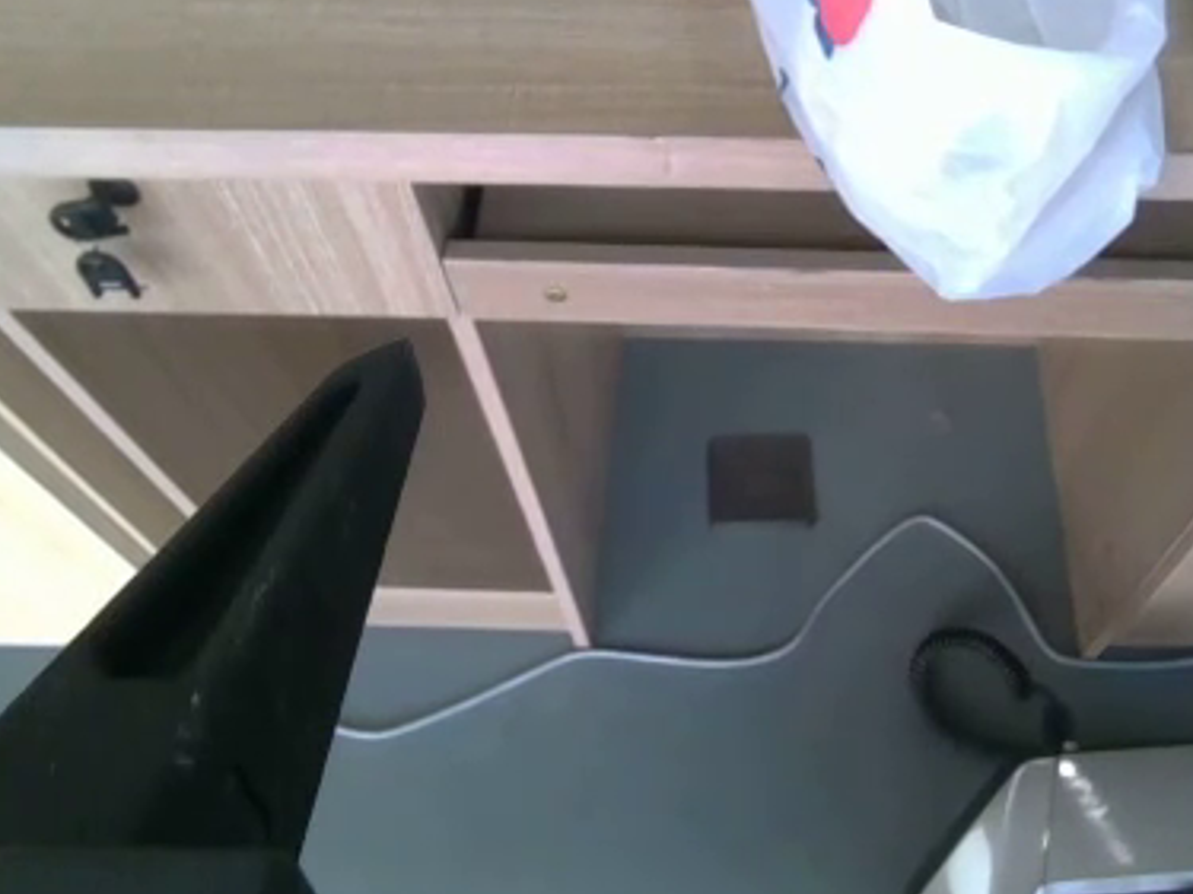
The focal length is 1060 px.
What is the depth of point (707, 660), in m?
1.034
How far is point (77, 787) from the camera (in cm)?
7.3
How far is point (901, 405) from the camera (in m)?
1.185
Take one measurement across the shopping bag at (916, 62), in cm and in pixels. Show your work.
True size ≈ 14.3 cm
Edges: (768, 62), (1159, 62)
Size in pixels = 1159 − 768 = 391 px
